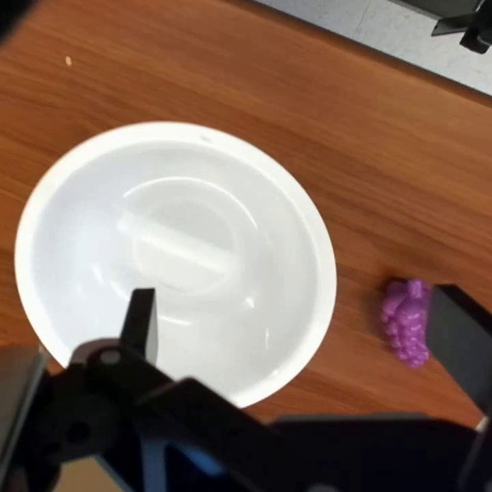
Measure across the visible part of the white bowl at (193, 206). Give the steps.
Real size ≈ 21.7 cm
Edge pixels: (19, 220), (336, 293)
Apparent size = sqrt((336 - 19)^2 + (293 - 220)^2) = 325 px
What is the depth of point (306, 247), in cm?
31.9
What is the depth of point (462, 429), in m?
0.094
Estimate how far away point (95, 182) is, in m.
0.347
